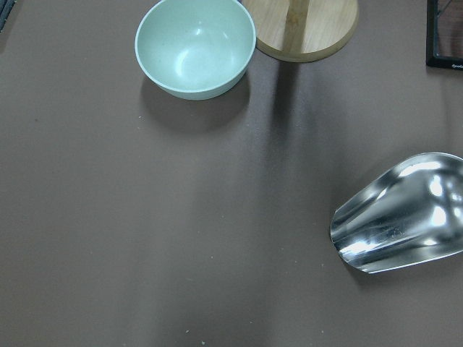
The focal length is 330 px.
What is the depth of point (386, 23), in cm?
42.5
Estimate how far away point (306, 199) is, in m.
0.37
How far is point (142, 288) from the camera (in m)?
0.35
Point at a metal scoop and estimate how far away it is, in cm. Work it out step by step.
Location: (402, 222)
Opposite edges: (390, 169), (411, 265)
Size in the image = sqrt((411 - 390)^2 + (265 - 169)^2) = 98 px
Actual size: about 9.5 cm
Depth = focal length * actual size / size in the image = 330 * 9.5 / 98 = 32.0 cm
